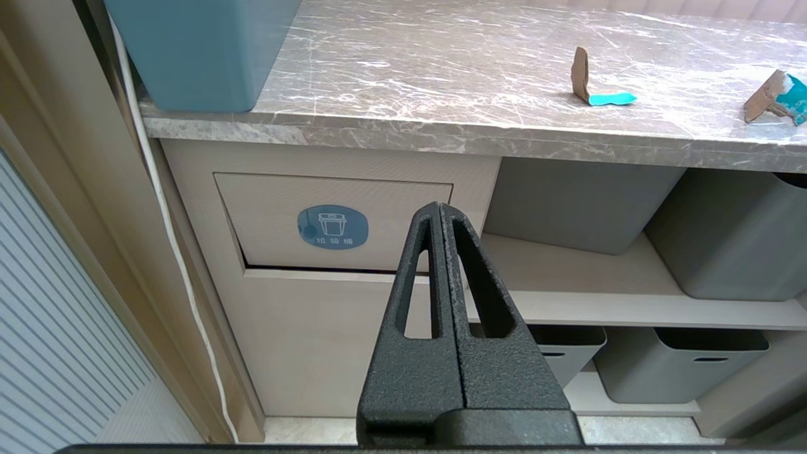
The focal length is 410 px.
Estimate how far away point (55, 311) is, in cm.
46.3
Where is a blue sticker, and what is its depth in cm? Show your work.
Position in the image: (331, 226)
Opposite edges: (298, 227), (368, 227)
Span in the image = 368 − 298 = 70 px
Actual span ≈ 10.3 cm
Depth = focal length × actual span ÷ span in the image = 410 × 10.3 ÷ 70 = 60.3 cm
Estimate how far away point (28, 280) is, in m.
0.426
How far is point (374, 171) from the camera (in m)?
0.510
